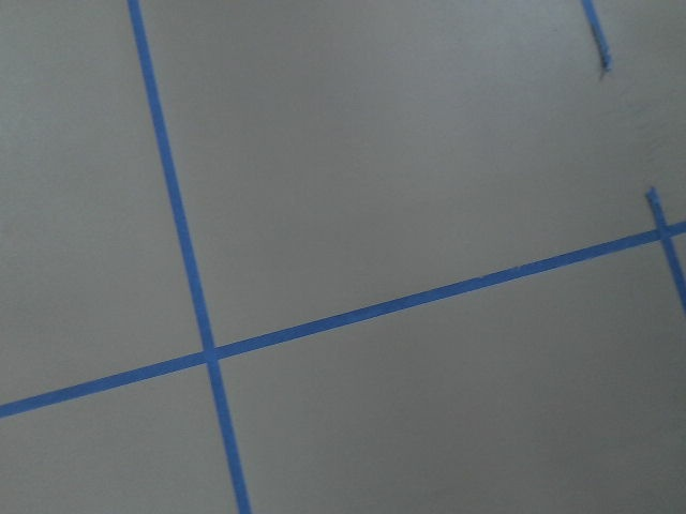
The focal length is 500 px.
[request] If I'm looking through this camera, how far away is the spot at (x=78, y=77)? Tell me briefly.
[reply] The distance between the lens and the spot at (x=78, y=77) is 430 mm.
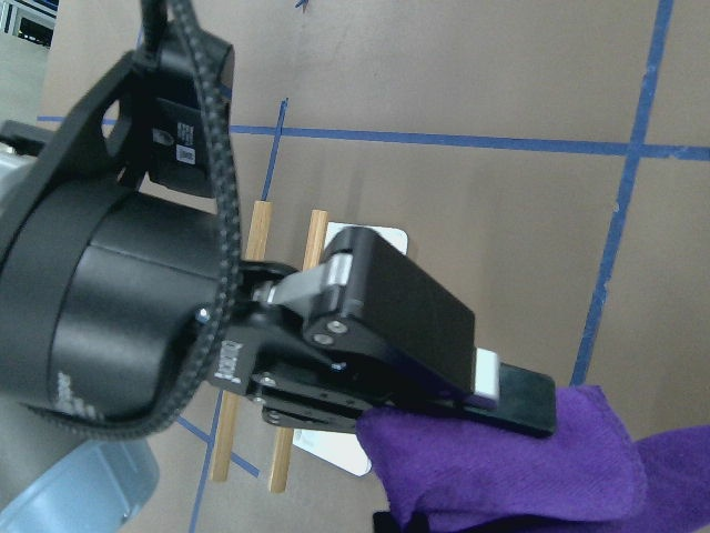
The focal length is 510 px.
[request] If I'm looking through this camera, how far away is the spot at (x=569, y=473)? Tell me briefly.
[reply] The distance between the lens and the spot at (x=569, y=473) is 165 mm.
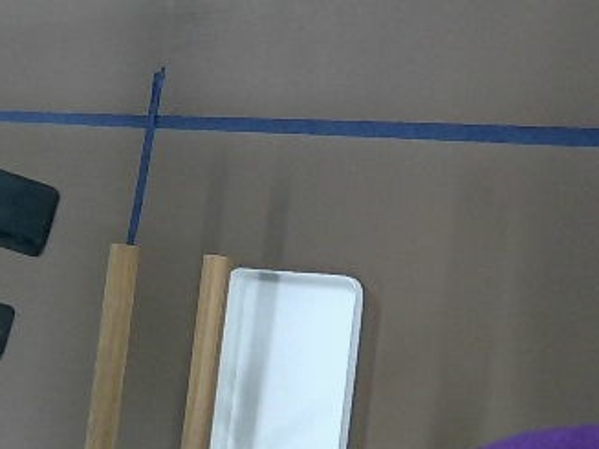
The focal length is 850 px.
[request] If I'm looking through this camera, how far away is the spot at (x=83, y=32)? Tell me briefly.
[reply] The distance between the lens and the spot at (x=83, y=32) is 733 mm.
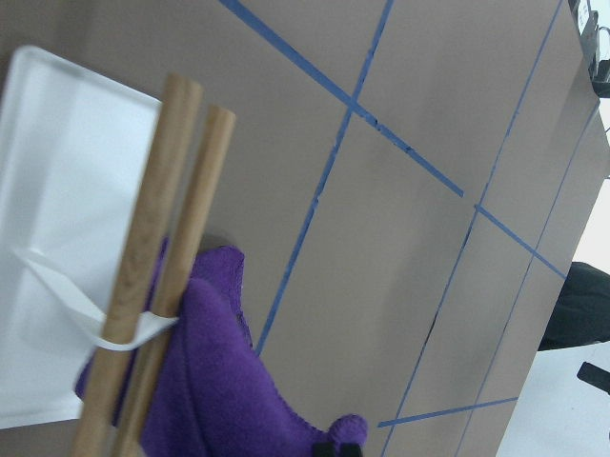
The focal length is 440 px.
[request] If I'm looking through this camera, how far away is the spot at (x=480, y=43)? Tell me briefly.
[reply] The distance between the lens and the spot at (x=480, y=43) is 614 mm.
